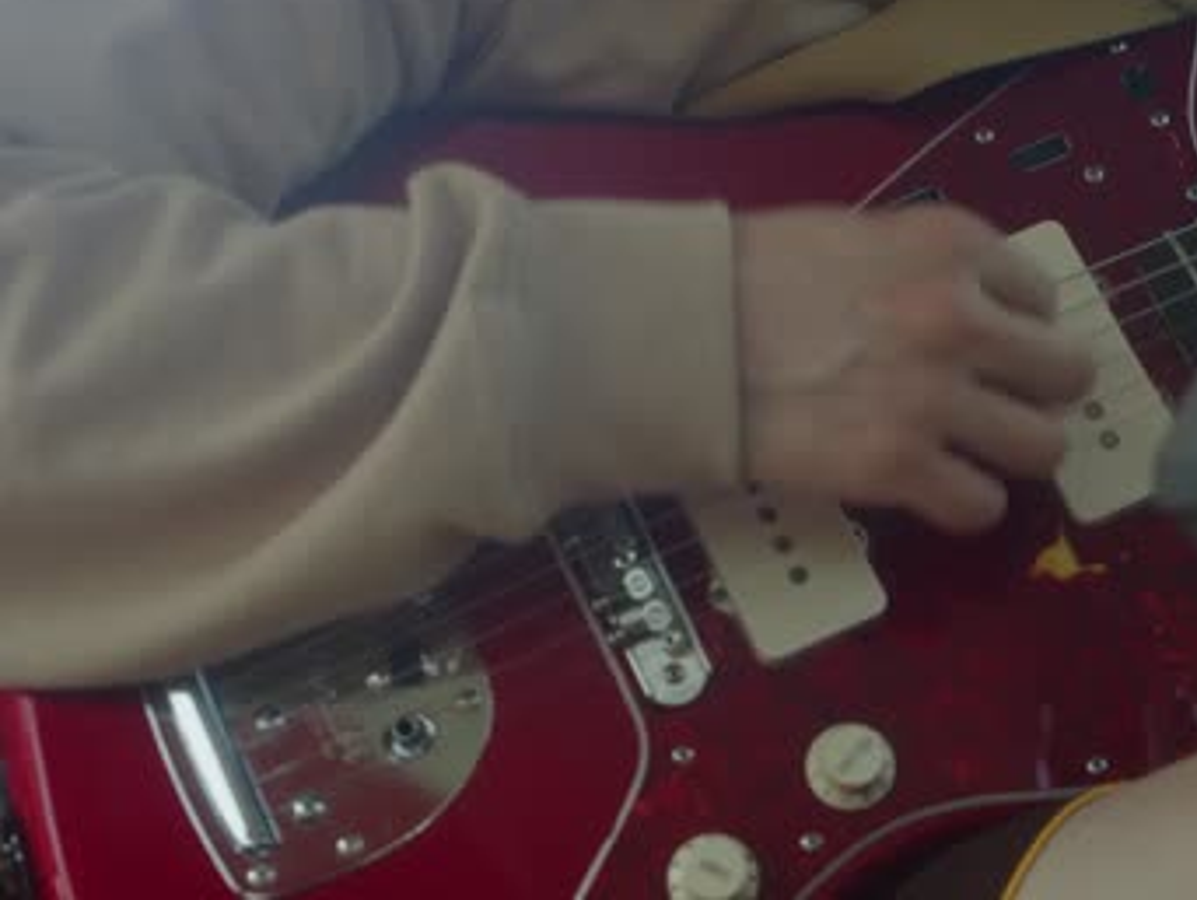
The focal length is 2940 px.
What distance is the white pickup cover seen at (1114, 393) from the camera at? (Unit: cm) 93.5
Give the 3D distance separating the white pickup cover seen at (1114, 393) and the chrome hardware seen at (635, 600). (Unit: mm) 169
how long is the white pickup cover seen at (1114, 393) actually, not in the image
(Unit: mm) 92
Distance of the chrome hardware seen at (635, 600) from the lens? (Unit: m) 0.890
